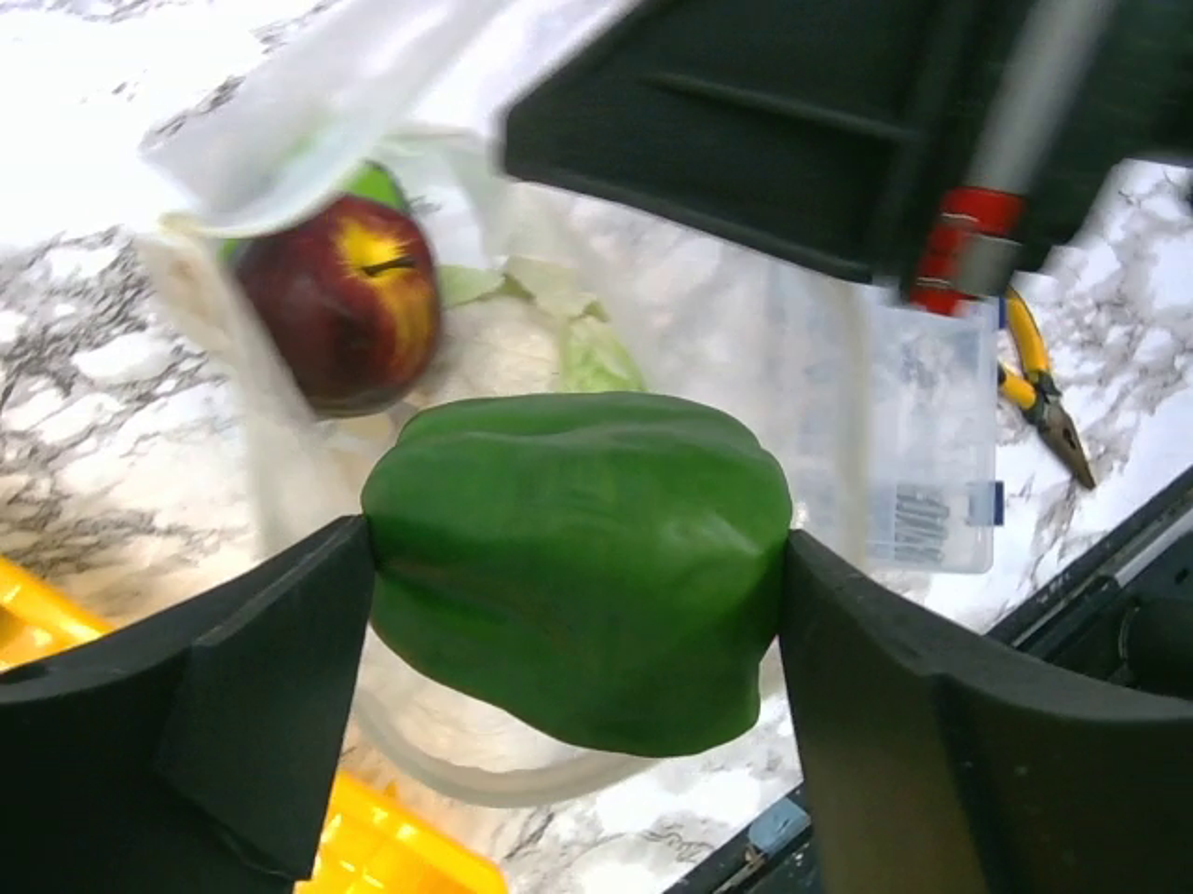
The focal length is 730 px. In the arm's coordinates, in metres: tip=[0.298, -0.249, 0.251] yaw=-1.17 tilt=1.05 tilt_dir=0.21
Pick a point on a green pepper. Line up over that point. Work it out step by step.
Green pepper: at (575, 561)
Spot straight below the gripper: (570, 547)
Offset right in the picture ≈ -0.006 m
Offset up in the picture ≈ -0.003 m
Picture right, in the arm's axes = (cos(yaw), sin(yaw)) = (cos(-1.17), sin(-1.17)) = (0.390, -0.921)
Picture up, in the arm's axes = (-sin(yaw), cos(yaw)) = (0.921, 0.390)
Move = offset right · picture right + offset up · picture up = -0.006 · (0.390, -0.921) + (-0.003) · (0.921, 0.390) = (-0.005, 0.004) m
Target = tip + move = (0.298, -0.249) + (-0.005, 0.004) = (0.293, -0.245) m
Distance to move = √((-0.005)² + 0.004²) = 0.006 m
Lined up before the move (within 0.02 m)? 0.006 < 0.02, so yes
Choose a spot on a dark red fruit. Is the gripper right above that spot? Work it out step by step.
Dark red fruit: at (340, 300)
Spot straight below the gripper: (570, 547)
Offset right in the picture ≈ -0.051 m
Offset up in the picture ≈ 0.077 m
Picture right, in the arm's axes = (cos(yaw), sin(yaw)) = (cos(-1.17), sin(-1.17)) = (0.390, -0.921)
Picture up, in the arm's axes = (-sin(yaw), cos(yaw)) = (0.921, 0.390)
Move = offset right · picture right + offset up · picture up = -0.051 · (0.390, -0.921) + 0.077 · (0.921, 0.390) = (0.051, 0.077) m
Target = tip + move = (0.298, -0.249) + (0.051, 0.077) = (0.349, -0.172) m
Distance to move = √(0.051² + 0.077²) = 0.092 m
Lined up (within 0.02 m)? 0.092 ≥ 0.02, so no
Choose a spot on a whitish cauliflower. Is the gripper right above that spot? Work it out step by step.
Whitish cauliflower: at (506, 336)
Spot straight below the gripper: (570, 547)
Offset right in the picture ≈ 0.026 m, after correcting for the viewing angle (in raw pixels, the point is left of the landing spot)
Offset up in the picture ≈ 0.115 m
Picture right, in the arm's axes = (cos(yaw), sin(yaw)) = (cos(-1.17), sin(-1.17)) = (0.390, -0.921)
Picture up, in the arm's axes = (-sin(yaw), cos(yaw)) = (0.921, 0.390)
Move = offset right · picture right + offset up · picture up = 0.026 · (0.390, -0.921) + 0.115 · (0.921, 0.390) = (0.116, 0.021) m
Target = tip + move = (0.298, -0.249) + (0.116, 0.021) = (0.414, -0.228) m
Distance to move = √(0.116² + 0.021²) = 0.118 m
Lined up (within 0.02 m)? 0.118 ≥ 0.02, so no
